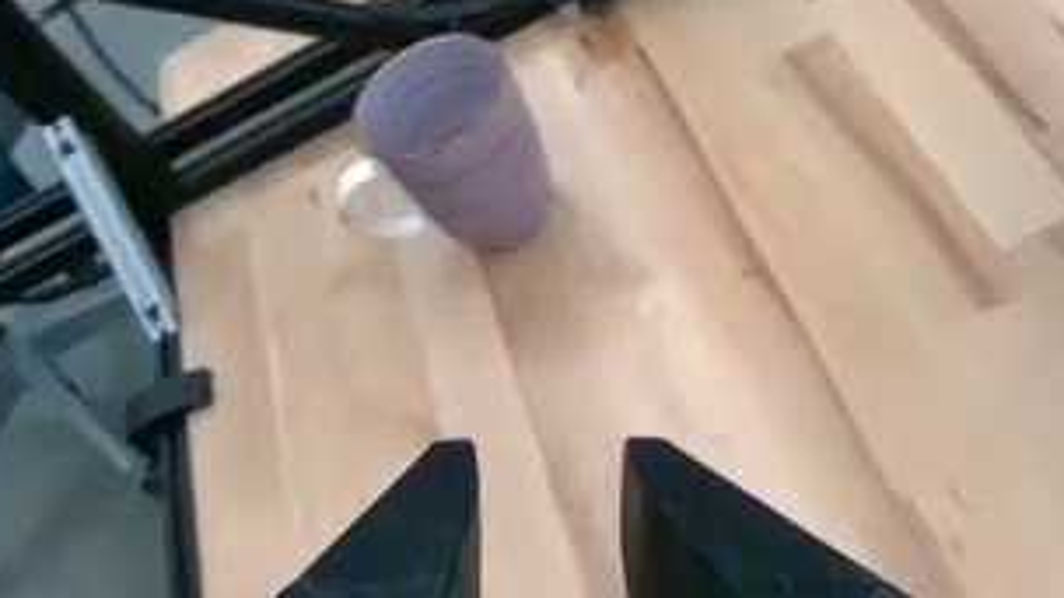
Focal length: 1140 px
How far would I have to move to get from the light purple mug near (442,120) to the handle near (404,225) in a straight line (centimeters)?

Close to 6.5 cm.

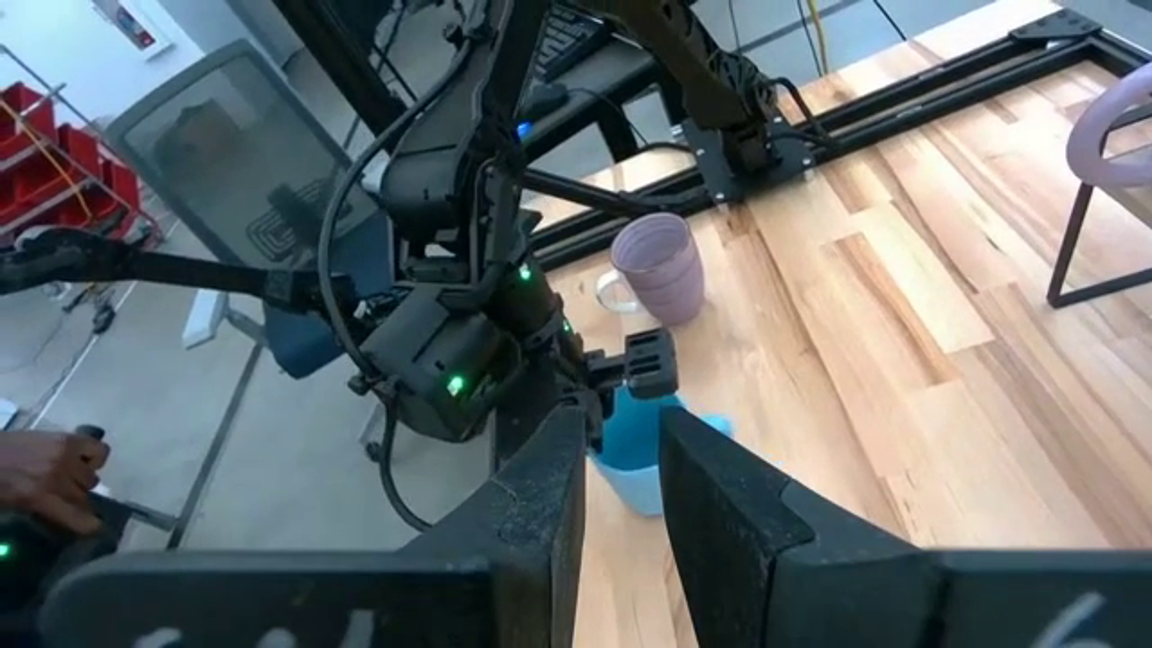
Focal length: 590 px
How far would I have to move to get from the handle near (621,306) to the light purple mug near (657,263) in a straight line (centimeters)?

Close to 6.2 cm.

